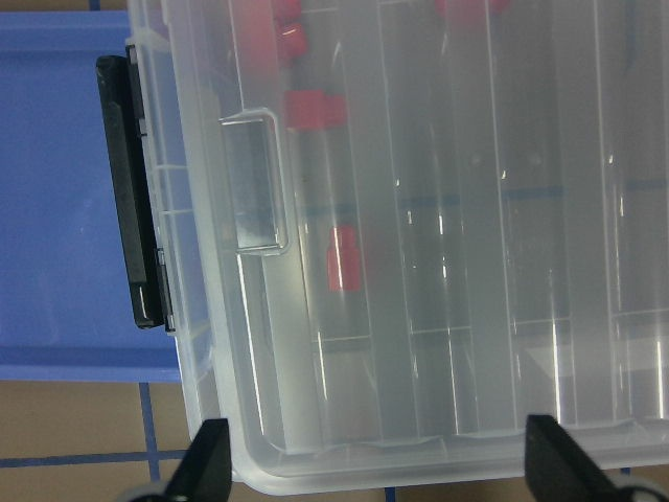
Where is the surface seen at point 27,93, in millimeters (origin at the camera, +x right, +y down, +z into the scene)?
(-291, -150, 454)

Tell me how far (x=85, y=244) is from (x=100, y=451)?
0.707 feet

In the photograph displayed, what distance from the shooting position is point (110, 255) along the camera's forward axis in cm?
47.1

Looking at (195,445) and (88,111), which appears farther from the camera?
(88,111)

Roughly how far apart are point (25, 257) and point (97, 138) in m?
0.138

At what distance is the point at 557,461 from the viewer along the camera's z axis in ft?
0.404

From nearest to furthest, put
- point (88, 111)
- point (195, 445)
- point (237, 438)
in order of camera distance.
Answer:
point (195, 445) → point (237, 438) → point (88, 111)

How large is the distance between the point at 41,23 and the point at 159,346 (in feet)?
1.033

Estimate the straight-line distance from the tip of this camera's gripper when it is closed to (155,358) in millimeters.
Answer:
370

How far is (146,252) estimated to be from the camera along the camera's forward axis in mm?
319

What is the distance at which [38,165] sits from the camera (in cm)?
46.2

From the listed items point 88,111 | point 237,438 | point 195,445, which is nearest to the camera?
point 195,445

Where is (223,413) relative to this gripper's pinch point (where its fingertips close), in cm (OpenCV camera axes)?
(-7.9, 3.6, 12.3)

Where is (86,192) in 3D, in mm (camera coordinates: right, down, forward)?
(-241, -58, 464)

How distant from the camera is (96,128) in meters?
0.457

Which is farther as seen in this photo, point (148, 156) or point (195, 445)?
point (148, 156)

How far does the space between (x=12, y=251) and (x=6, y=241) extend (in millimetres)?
11

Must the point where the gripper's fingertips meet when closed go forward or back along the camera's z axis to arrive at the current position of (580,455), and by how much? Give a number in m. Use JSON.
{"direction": "back", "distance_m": 0.041}

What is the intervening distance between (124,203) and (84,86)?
8.22 inches

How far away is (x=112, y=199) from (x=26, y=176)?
0.085m

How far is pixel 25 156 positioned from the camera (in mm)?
461

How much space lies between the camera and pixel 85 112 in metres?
0.455

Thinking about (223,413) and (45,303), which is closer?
(223,413)

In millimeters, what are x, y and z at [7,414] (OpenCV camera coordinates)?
(-339, 167, 497)

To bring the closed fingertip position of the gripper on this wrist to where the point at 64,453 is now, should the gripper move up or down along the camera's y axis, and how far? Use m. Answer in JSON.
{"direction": "down", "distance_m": 0.151}

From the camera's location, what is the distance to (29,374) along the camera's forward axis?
47.7cm

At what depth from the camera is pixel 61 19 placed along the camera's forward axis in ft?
1.409
